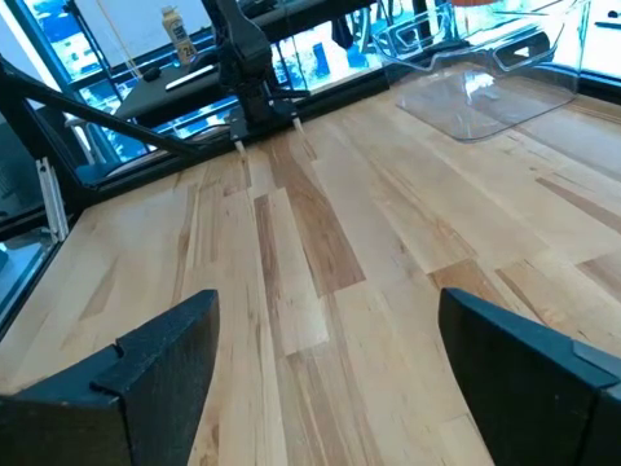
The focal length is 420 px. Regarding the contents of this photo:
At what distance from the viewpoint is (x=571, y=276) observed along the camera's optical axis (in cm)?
29.1

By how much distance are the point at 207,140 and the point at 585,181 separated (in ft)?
1.95

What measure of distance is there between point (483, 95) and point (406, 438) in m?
0.38

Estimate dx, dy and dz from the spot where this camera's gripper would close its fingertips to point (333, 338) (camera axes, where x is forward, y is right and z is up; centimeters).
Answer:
(20.3, 1.1, -6.0)

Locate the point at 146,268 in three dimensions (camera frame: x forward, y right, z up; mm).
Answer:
(491, -195, -42)

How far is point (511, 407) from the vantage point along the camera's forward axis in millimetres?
78

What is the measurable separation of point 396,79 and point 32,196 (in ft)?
6.73

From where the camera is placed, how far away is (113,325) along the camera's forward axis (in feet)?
1.36

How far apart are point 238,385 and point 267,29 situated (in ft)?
3.08

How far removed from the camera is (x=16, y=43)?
2.80 m

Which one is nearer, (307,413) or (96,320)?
(307,413)

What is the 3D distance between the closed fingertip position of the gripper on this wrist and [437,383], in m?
0.18

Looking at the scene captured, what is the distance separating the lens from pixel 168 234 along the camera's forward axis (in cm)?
54.5

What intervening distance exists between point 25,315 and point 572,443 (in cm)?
58.1

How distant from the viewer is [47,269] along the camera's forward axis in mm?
581

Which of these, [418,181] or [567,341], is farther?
[418,181]

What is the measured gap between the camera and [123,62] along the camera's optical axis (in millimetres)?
3286

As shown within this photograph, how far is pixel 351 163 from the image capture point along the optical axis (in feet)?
1.78

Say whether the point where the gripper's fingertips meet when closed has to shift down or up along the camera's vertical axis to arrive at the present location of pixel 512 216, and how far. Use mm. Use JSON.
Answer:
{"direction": "up", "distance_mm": 33}

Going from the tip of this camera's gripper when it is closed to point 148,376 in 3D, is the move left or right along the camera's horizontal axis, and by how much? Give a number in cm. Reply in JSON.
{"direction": "left", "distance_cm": 3.2}

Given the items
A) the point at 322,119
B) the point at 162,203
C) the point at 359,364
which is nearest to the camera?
the point at 359,364

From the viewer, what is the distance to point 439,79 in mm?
495

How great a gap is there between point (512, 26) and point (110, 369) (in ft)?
1.83

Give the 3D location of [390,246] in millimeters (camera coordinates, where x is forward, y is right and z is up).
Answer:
(381, 71, -12)

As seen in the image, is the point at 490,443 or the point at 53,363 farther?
the point at 53,363

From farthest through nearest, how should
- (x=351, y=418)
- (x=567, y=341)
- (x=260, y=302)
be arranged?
(x=260, y=302) > (x=351, y=418) > (x=567, y=341)

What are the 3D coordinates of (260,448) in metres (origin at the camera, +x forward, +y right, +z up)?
(0.258, -0.031, -0.134)
